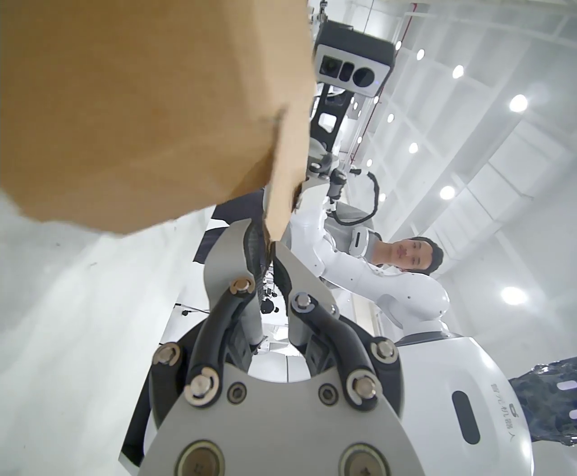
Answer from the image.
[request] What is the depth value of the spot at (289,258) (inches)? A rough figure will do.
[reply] Around 5 in.
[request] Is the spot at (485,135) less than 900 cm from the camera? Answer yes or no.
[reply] Yes.
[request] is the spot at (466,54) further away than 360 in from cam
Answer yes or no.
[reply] No.
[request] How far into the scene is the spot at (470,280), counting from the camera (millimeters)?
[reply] Around 3934 mm.
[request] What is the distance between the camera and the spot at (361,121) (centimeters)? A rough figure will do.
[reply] Around 661 cm.
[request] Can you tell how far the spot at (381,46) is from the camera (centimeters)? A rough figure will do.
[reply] Around 16 cm.
